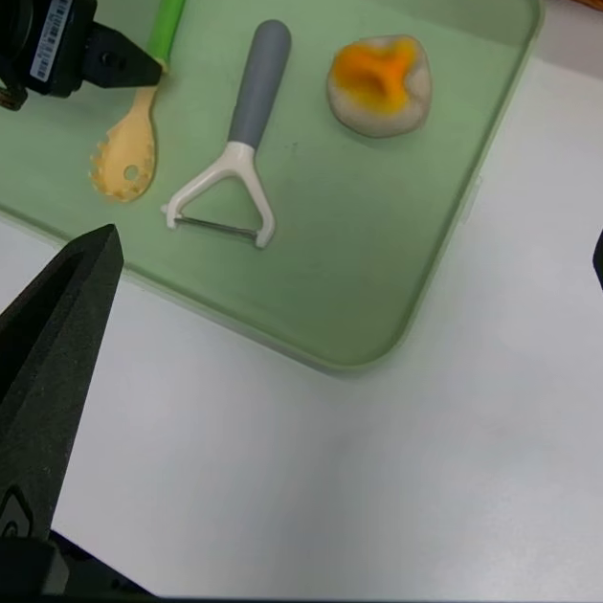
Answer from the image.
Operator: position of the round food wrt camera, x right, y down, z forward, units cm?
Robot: (4.2, -10.3, 33.6)
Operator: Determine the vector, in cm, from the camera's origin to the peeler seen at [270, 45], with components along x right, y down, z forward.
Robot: (-2.0, -13.8, 38.0)
